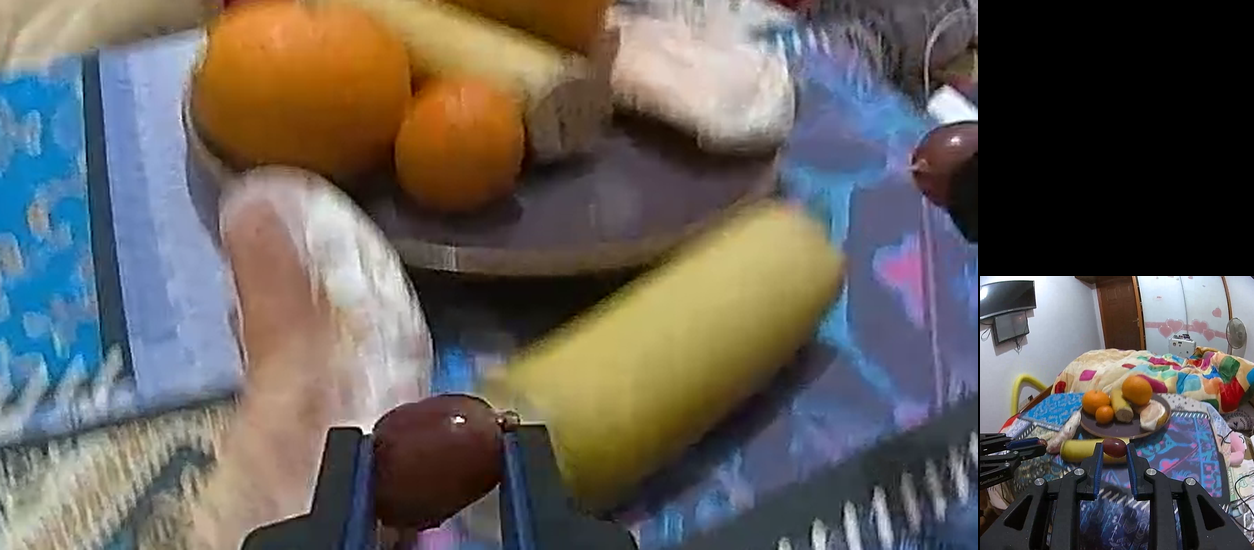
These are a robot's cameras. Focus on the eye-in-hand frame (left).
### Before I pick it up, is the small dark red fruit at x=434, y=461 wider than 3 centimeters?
No.

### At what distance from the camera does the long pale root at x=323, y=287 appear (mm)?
177 millimeters.

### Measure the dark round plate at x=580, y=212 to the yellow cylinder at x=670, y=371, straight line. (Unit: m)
0.084 meters.

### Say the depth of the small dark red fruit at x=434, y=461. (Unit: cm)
11.3 centimeters.

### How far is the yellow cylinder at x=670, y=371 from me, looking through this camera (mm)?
169 millimeters.

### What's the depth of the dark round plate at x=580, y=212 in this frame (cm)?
24.6 centimeters.

